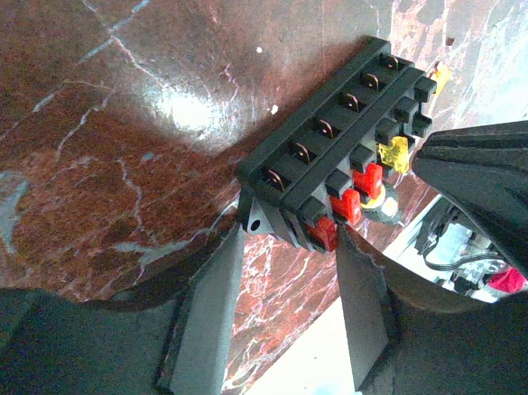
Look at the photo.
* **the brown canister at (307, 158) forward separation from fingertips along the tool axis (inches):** Not in the image
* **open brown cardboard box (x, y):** No open brown cardboard box in this image
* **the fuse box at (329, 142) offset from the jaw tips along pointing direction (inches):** 0.7
